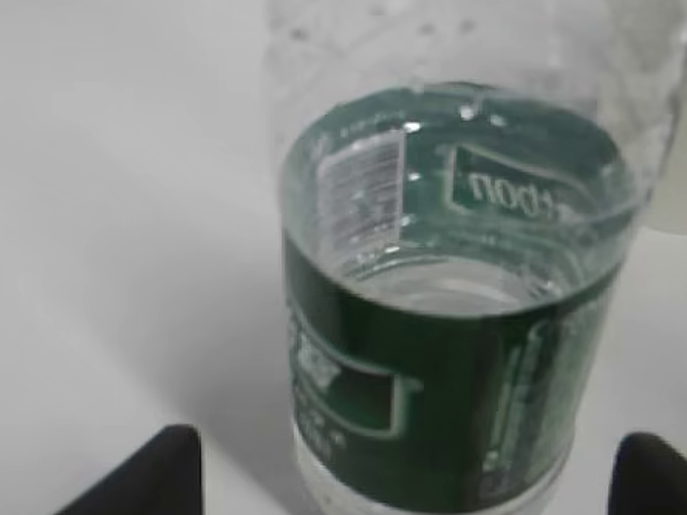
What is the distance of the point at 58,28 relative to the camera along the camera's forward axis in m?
0.33

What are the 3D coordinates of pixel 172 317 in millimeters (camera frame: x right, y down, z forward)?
(-45, 16, 205)

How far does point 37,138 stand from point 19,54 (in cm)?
6.3

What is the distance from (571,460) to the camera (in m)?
0.17

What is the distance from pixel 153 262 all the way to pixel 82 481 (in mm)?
71

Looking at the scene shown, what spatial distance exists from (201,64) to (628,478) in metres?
0.25

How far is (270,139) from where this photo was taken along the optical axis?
0.27 m

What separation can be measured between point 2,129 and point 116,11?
0.10 metres

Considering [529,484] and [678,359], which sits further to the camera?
[678,359]

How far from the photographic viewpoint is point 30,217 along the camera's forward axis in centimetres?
23.6

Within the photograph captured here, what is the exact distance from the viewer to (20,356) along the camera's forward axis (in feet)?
0.64

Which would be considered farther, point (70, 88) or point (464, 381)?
point (70, 88)

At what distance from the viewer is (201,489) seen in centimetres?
12.0

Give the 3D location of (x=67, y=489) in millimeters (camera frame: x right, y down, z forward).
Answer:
(-58, 49, 168)

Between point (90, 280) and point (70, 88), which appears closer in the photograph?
point (90, 280)

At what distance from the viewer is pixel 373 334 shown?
0.11 meters

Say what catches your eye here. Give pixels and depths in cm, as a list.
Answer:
- bottle [454, 365]: 10.9 cm

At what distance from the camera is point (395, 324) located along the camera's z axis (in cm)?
10.6
